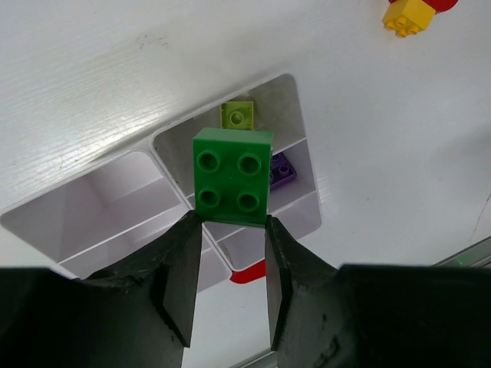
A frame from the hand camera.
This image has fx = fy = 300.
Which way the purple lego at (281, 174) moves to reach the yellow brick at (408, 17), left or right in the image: right.
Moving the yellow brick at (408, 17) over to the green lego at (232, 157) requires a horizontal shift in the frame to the left.
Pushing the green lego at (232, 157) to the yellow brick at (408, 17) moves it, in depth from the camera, farther
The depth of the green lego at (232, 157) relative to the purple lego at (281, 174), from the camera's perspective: closer.
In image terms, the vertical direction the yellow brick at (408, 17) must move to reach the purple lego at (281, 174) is down.
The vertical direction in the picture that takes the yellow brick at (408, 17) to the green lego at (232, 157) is down.
